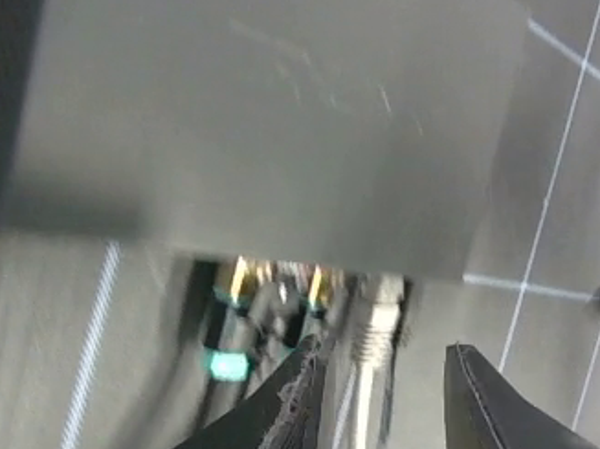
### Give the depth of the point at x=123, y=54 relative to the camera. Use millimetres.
That's 155 mm.

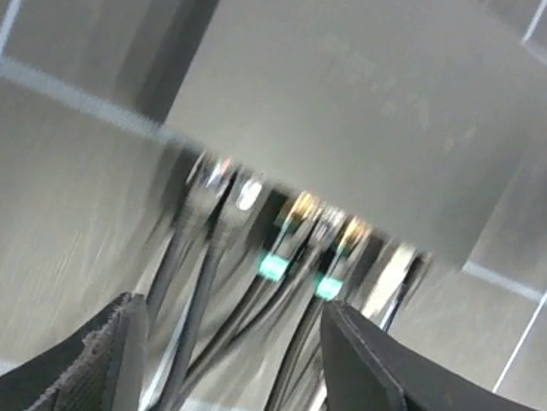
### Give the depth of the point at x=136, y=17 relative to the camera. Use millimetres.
That's 206 mm.

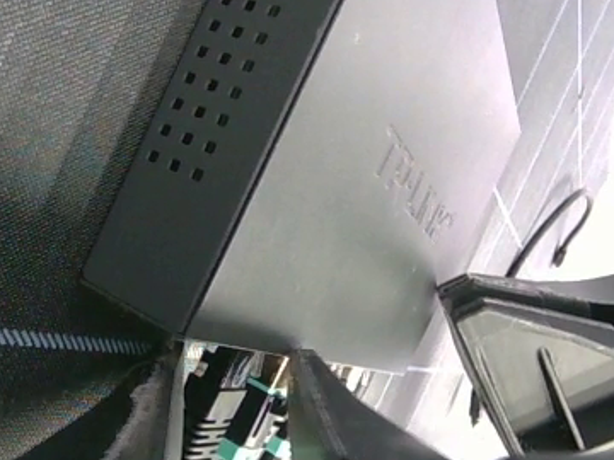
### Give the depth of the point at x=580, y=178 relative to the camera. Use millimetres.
That's 689 mm.

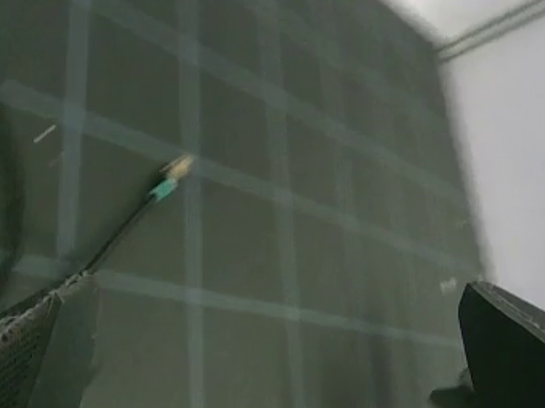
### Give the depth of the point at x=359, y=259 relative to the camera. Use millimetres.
That's 627 mm.

